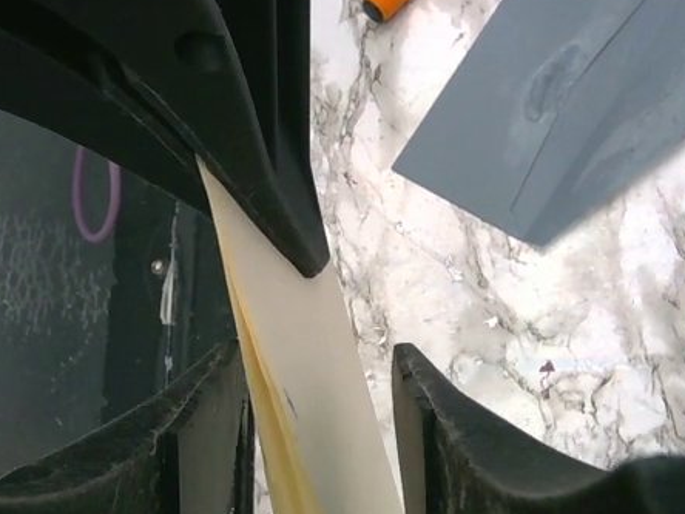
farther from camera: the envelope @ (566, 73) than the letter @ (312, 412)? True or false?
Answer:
True.
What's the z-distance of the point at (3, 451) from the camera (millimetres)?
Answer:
515
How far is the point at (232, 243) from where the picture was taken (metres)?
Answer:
0.126
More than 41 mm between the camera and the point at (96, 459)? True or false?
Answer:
True.
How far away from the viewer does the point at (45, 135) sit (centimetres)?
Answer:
59.0
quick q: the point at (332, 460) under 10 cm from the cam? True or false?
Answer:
False.
